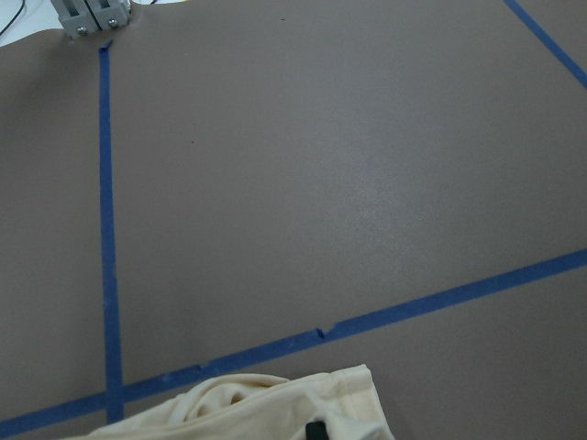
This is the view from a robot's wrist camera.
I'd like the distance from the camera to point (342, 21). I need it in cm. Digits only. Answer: 42.3
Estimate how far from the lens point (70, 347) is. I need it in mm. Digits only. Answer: 272
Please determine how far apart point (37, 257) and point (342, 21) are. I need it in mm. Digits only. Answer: 346
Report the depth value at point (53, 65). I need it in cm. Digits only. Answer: 43.5
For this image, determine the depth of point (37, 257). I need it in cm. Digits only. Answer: 31.2
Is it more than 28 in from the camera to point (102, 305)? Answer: no
